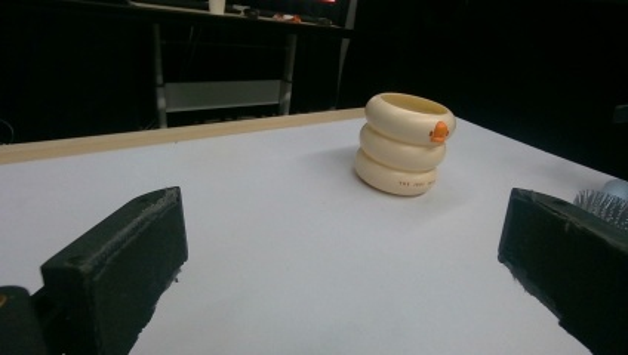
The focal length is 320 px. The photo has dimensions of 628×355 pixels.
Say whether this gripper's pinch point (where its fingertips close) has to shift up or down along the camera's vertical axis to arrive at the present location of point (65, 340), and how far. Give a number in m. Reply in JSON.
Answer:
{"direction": "down", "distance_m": 0.020}

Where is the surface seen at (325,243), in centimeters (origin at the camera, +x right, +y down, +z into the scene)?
(1.0, 5.8, 28.6)

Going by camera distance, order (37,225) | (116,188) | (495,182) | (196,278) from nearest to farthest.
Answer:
(196,278)
(37,225)
(116,188)
(495,182)

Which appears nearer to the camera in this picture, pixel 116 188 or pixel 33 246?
pixel 33 246

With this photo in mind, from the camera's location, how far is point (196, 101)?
66.54 inches

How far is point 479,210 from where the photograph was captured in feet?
1.245

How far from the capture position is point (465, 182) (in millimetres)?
440

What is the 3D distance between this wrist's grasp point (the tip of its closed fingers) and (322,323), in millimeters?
136

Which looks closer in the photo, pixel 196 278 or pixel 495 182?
pixel 196 278

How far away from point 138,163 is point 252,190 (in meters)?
0.132

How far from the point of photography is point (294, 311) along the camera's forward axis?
0.219m

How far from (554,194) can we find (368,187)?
0.283m

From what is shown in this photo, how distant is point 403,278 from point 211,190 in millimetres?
204

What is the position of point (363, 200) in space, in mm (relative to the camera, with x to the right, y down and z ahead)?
(55, 25, 359)

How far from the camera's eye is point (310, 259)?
266 millimetres

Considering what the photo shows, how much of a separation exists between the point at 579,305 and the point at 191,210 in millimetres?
285

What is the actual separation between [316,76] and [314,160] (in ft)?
7.278

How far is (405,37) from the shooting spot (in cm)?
146.9

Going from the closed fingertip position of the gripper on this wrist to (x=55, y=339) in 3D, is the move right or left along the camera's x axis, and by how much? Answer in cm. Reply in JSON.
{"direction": "left", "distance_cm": 5.2}

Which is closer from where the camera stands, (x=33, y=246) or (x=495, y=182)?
(x=33, y=246)

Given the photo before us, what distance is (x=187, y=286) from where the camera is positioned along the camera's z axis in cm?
22.3

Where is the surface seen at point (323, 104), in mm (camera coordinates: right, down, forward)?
(79, -615, 2697)

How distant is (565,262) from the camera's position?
0.070 meters

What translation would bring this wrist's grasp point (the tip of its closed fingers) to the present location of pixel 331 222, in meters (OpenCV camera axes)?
(0.007, 0.037, 0.201)

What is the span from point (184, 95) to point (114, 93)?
1.333 feet

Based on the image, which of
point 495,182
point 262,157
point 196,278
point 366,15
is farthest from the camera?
point 366,15

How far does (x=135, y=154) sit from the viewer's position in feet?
1.212
